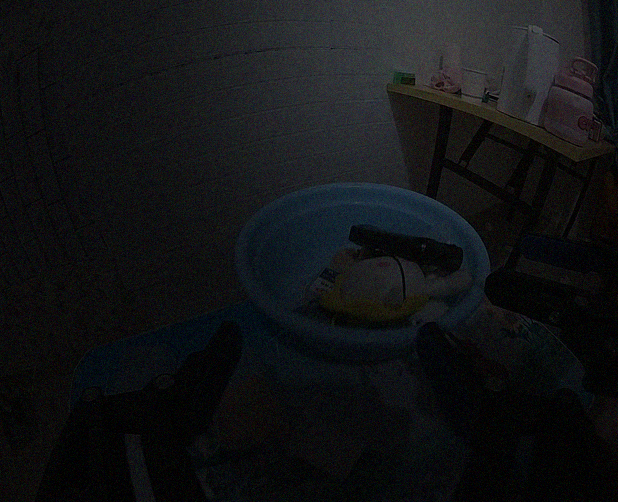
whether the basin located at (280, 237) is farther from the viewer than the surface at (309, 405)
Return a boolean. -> True
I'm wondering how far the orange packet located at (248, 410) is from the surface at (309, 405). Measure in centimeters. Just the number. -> 5.6
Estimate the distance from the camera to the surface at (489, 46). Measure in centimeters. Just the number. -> 73.2
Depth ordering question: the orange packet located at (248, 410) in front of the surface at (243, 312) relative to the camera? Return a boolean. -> True
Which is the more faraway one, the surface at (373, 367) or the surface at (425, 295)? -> surface at (373, 367)
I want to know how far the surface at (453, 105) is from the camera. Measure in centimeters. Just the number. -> 53.4
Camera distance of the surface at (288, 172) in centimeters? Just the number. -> 75.9
